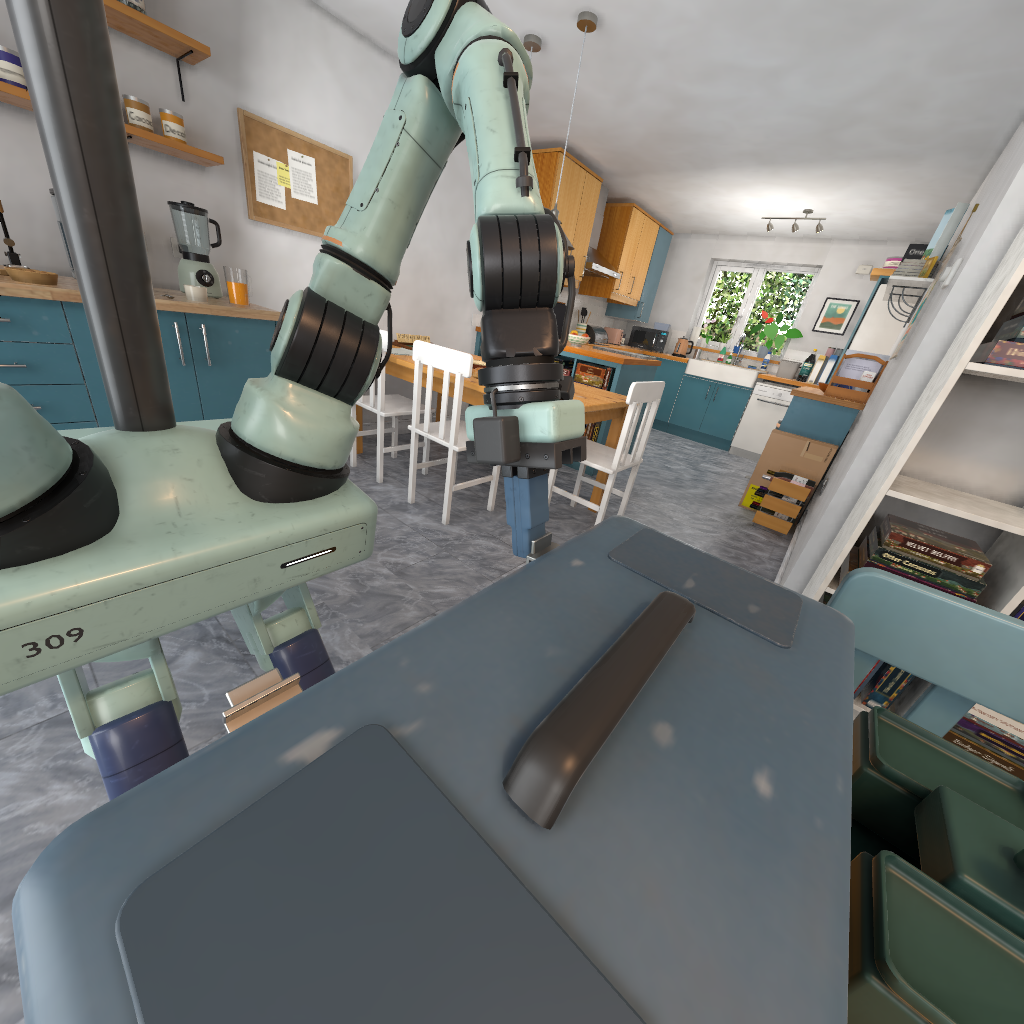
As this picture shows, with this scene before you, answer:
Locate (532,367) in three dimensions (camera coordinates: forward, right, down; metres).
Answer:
(0.298, 0.015, -0.107)

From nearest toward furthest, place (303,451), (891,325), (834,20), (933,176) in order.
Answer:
(303,451) → (834,20) → (933,176) → (891,325)

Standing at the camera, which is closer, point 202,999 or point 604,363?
point 202,999

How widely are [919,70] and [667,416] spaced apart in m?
3.470

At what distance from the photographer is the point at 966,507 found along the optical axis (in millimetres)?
1147

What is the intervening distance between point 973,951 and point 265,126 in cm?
324.3

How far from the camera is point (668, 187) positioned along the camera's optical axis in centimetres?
361.5

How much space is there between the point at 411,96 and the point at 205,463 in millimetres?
427

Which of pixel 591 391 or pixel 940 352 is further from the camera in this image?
pixel 591 391

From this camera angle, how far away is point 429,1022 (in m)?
0.097

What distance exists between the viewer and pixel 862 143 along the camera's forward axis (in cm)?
238.2

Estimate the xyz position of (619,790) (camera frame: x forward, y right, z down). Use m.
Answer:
(0.155, 0.041, 0.107)

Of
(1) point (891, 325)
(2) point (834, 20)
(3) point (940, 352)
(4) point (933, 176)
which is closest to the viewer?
(3) point (940, 352)

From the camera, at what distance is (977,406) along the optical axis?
4.166 ft

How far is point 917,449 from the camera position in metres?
1.379

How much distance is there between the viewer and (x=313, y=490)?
49.0cm

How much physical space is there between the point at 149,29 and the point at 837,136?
134.94 inches

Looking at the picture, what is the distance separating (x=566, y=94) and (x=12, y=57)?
2.494 meters

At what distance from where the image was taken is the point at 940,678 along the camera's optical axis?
454 mm

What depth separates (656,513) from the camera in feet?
9.240

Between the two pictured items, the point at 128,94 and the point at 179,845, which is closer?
the point at 179,845

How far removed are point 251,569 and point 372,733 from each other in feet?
1.170

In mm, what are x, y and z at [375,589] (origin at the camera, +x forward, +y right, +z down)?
(1634, -555, 315)
